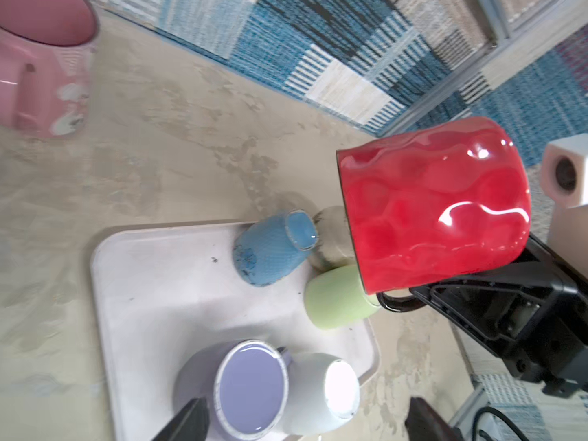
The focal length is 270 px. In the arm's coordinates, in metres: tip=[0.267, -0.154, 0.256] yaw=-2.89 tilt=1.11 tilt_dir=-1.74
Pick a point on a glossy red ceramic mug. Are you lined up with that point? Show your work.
Glossy red ceramic mug: at (436, 189)
Spot straight below the gripper: (144, 389)
Gap right in the image ≈ 0.049 m
Gap up in the image ≈ 0.076 m
Image right, in the arm's axes = (cos(yaw), sin(yaw)) = (cos(-2.89), sin(-2.89)) = (-0.969, -0.249)
Image up, in the arm's axes = (-sin(yaw), cos(yaw)) = (0.249, -0.969)
Move = gap right × image right + gap up × image up = 0.049 × (-0.969, -0.249) + 0.076 × (0.249, -0.969) = (-0.029, -0.086) m
Goal = tip + move = (0.267, -0.154) + (-0.029, -0.086) = (0.238, -0.240) m
Distance to move = √((-0.029)² + (-0.086)²) = 0.091 m
Lined up (within 0.02 m)? 0.091 ≥ 0.02, so no
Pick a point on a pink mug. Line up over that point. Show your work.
Pink mug: at (29, 57)
Spot straight below the gripper: (144, 389)
Gap right in the image ≈ -0.151 m
Gap up in the image ≈ 0.208 m
Image right, in the arm's axes = (cos(yaw), sin(yaw)) = (cos(-2.89), sin(-2.89)) = (-0.969, -0.249)
Image up, in the arm's axes = (-sin(yaw), cos(yaw)) = (0.249, -0.969)
Move = gap right × image right + gap up × image up = -0.151 × (-0.969, -0.249) + 0.208 × (0.249, -0.969) = (0.198, -0.164) m
Goal = tip + move = (0.267, -0.154) + (0.198, -0.164) = (0.465, -0.318) m
Distance to move = √(0.198² + (-0.164)²) = 0.257 m
Already lined up (within 0.02 m)? 0.257 ≥ 0.02, so no
